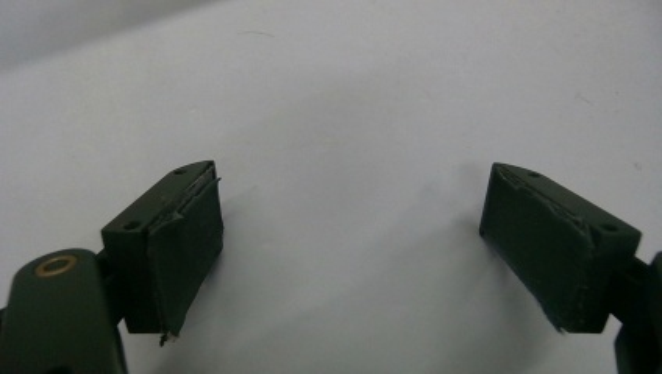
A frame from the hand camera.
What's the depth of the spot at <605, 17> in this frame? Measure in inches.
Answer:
roughly 5.9 in
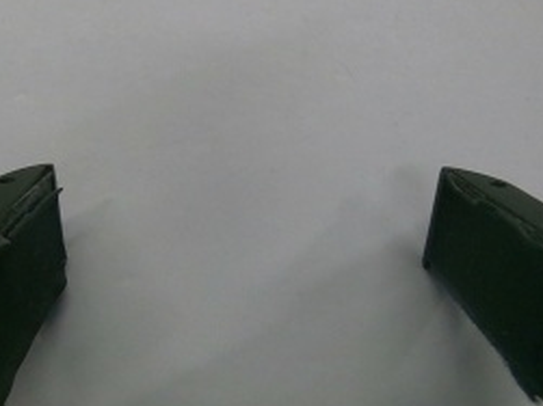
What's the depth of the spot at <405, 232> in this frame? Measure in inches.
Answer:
roughly 4.5 in
